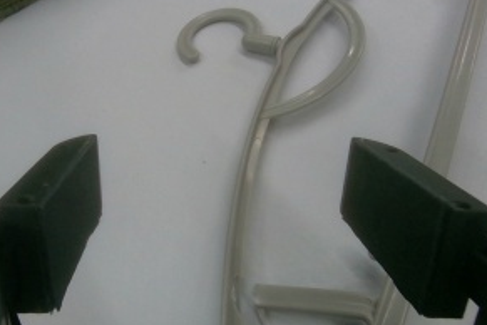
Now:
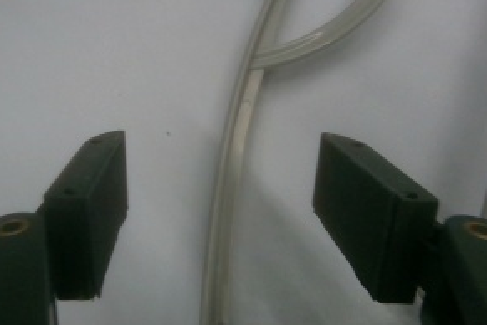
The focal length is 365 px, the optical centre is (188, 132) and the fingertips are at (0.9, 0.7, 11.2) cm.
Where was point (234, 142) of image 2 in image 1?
[248, 166]
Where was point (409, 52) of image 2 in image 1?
[373, 107]
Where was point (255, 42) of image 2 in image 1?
[263, 101]
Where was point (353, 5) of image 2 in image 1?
[334, 73]
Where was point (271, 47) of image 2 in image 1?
[276, 104]
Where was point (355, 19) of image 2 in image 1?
[332, 84]
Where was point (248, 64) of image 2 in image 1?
[258, 115]
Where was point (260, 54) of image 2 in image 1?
[267, 108]
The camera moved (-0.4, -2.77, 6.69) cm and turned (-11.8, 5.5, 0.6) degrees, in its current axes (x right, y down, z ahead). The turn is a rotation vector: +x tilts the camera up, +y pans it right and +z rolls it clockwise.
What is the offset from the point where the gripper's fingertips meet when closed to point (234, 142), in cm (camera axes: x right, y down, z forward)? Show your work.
Same point in image 1: (248, 166)
Lens distortion: small
Corrected for the turn = (248, 166) rotated by (11.8, -5.5, -0.6) degrees = (212, 90)
Parallax in y = 90 - 142 = -52 px
Pixels from centre = 90 - 132 = -42 px
Depth = (focal length · move down - pixels from centre · move ahead) / parallax = (365 · (-2.77) - (-42) · 6.69) / (-52) = (-1011.05 - (-280.98)) / (-52) = -730.07 / (-52) = 14.0 cm
Right of the camera = (x - centre x) · depth / focal length = (234 - 188) · 14.0 / 365 = 1.8 cm
Down from the camera = (y - centre y) · depth / focal length = (142 - 132) · 14.0 / 365 = 0.4 cm
Offset = (right, down, depth) - fingertips = (1.8, 0.4, 14.0) - (0.9, 0.7, 11.2) = (0.9, -0.3, 2.8) cm
Would the fingertips close on that exact spot? no
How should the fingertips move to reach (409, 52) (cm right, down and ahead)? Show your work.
Same point in image 1: (373, 107)
Lens distortion: small
Corrected for the turn = (373, 107) rotated by (11.8, -5.5, -0.6) degrees = (336, 30)
Parallax in x = 336 - 409 = -73 px
Pixels from centre = 336 - 188 = 148 px
Depth = (focal length · move right - pixels from centre · move ahead) / parallax = (365 · (-0.4) - 148 · 6.69) / (-73) = (-146 - 990.12) / (-73) = -1136.12 / (-73) = 15.6 cm
Right of the camera = (x - centre x) · depth / focal length = (409 - 188) · 15.6 / 365 = 9.4 cm
Down from the camera = (y - centre y) · depth / focal length = (52 - 132) · 15.6 / 365 = -3.4 cm
Offset = (right, down, depth) - fingertips = (9.4, -3.4, 15.6) - (0.9, 0.7, 11.2) = (8.5, -4.1, 4.4) cm
Would the fingertips close on that exact spot? no
